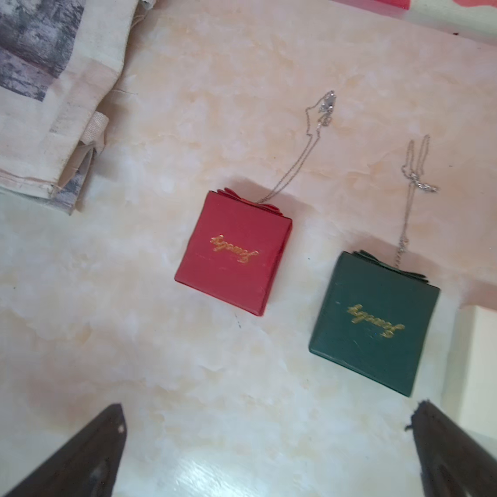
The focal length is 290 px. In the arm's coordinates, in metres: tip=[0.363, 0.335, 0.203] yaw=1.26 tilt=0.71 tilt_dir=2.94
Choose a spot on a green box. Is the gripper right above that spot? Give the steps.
Green box: pixel (374, 320)
Going straight down, the gripper lands at: (286, 363)
Error right in the image ≈ 0.074 m
Error up in the image ≈ 0.037 m
Image right, in the arm's axes = (cos(yaw), sin(yaw)) = (cos(1.26), sin(1.26)) = (0.306, 0.952)
Image up, in the arm's axes = (-sin(yaw), cos(yaw)) = (-0.952, 0.306)
Move = error right × image right + error up × image up = 0.074 × (0.306, 0.952) + 0.037 × (-0.952, 0.306) = (-0.013, 0.082) m
Goal = tip + move = (0.363, 0.335) + (-0.013, 0.082) = (0.350, 0.417) m
Length of the move = √((-0.013)² + 0.082²) = 0.083 m
Lined up (within 0.02 m)? 0.083 ≥ 0.02, so no
